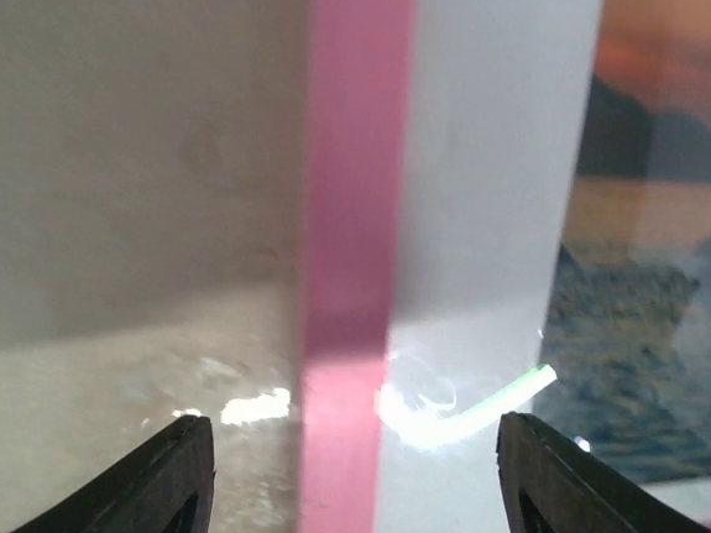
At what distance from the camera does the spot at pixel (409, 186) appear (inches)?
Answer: 4.8 inches.
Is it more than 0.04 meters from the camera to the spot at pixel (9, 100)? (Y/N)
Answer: Y.
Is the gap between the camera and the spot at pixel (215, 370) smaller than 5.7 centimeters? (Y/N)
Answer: N.
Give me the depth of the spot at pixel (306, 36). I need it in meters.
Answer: 0.112 meters.
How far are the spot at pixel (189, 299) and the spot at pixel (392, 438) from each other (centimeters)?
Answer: 7.1 centimeters.
